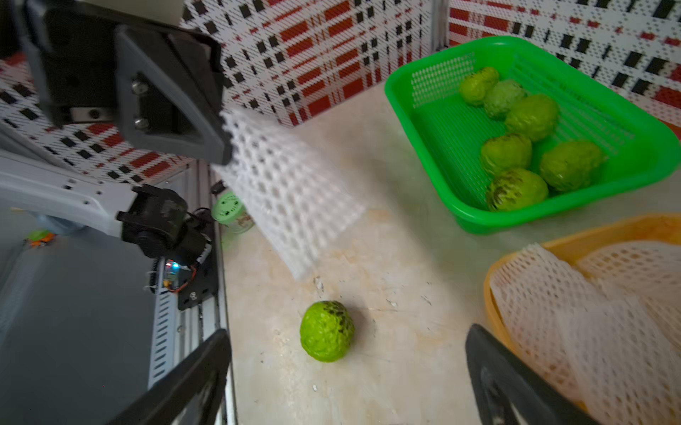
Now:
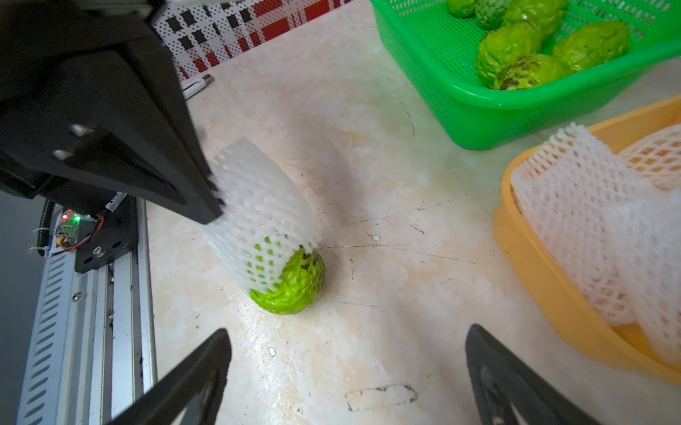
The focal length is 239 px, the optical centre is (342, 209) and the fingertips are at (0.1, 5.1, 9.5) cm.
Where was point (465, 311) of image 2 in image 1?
[459, 373]
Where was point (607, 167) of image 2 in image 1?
[563, 279]
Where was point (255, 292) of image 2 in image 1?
[303, 340]
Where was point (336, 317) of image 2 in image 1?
[361, 366]
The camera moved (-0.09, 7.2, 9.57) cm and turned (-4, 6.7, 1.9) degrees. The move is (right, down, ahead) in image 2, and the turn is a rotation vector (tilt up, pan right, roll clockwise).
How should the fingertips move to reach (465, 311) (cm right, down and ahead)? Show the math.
In image 1: (459, 373)
Lens distortion: small
Corrected for the turn = (459, 373) rotated by (4, -6.7, -1.9) degrees = (427, 339)
Disparity in x = 427 - 465 = -38 px
Pixels from centre = 427 - 342 = 85 px
Depth = (focal length · move right - pixels from centre · move ahead) / disparity = (239 · (-0.09) - 85 · 9.57) / (-38) = (-21.51 - 813.45) / (-38) = -834.96 / (-38) = 22.0 cm
Right of the camera ≈ 11.4 cm
Down from the camera ≈ 8.7 cm
From the fingertips = (right, down, depth) - fingertips = (11.4, 8.7, 22.0) - (0.1, 5.1, 9.5) = (11.3, 3.6, 12.5) cm
Would closing now pinch that exact spot? no
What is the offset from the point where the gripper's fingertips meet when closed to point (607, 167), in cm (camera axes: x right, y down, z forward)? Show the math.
In image 1: (563, 279)
Lens distortion: small
Corrected for the turn = (563, 279) rotated by (4, -6.7, -1.9) degrees = (515, 250)
Disparity in x = 515 - 607 = -92 px
Pixels from centre = 515 - 342 = 173 px
Depth = (focal length · move right - pixels from centre · move ahead) / disparity = (239 · (-0.09) - 173 · 9.57) / (-92) = (-21.51 - 1655.61) / (-92) = -1677.12 / (-92) = 18.2 cm
Right of the camera ≈ 20.3 cm
Down from the camera ≈ -3.0 cm
From the fingertips = (right, down, depth) - fingertips = (20.3, -3.0, 18.2) - (0.1, 5.1, 9.5) = (20.2, -8.1, 8.7) cm
Would closing now pinch that exact spot? no
